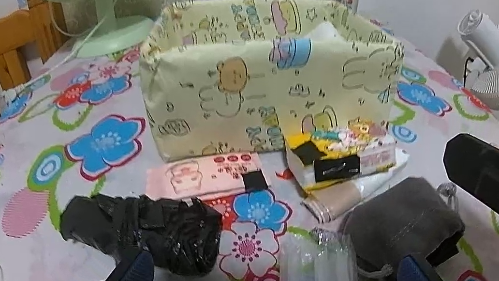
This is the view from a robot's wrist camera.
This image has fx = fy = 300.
real length of the pink tissue packet, in m? No need to be exact. Just the number.

0.09

Determine whether the pink tissue packet or the black plastic bag is closer to the camera.

black plastic bag

What's the as-the-crow-flies distance from the pink tissue packet at (231, 173) to the yellow patterned box at (234, 72), in m? No need to be exact. Just the number.

0.07

